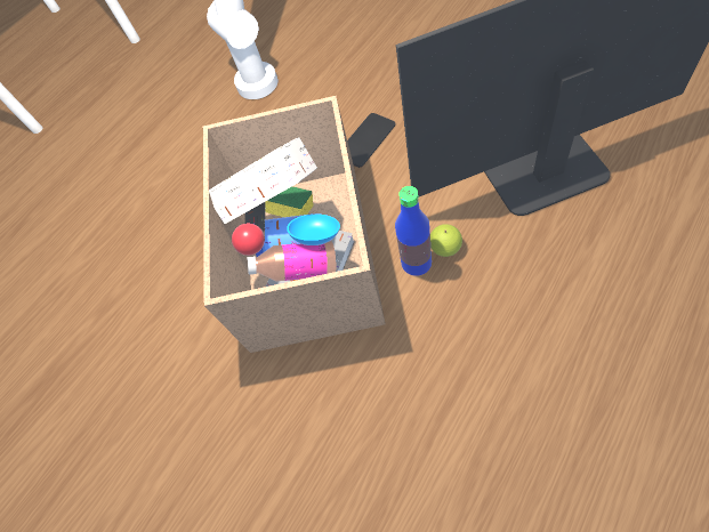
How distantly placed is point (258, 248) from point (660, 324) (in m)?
0.71

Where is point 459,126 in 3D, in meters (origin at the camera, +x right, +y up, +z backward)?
(0.178, 0.236, -0.883)

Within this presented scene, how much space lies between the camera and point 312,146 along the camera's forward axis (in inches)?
42.58

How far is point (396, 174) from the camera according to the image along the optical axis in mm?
1151

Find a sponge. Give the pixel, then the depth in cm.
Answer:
[290,202], 107.1 cm

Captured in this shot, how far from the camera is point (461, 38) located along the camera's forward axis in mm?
728

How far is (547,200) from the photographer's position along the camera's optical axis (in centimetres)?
105.0

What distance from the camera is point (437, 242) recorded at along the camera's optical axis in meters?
1.00

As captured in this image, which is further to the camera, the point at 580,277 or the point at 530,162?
the point at 530,162

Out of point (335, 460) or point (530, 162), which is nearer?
point (335, 460)

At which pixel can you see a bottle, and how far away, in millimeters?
(293, 262), 887 millimeters

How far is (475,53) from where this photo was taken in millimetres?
760

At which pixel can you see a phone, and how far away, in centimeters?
(369, 137), 120.1 centimeters

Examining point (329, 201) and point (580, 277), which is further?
point (329, 201)

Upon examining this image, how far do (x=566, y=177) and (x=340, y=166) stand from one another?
469mm

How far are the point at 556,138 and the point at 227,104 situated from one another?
2.652ft

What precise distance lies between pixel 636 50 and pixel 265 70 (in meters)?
0.84

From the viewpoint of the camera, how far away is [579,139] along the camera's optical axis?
3.629ft

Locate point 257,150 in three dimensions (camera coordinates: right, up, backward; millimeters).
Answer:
(-195, 235, -1066)

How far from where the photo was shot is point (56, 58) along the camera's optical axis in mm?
1543

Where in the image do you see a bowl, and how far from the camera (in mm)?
[313,228], 944 mm
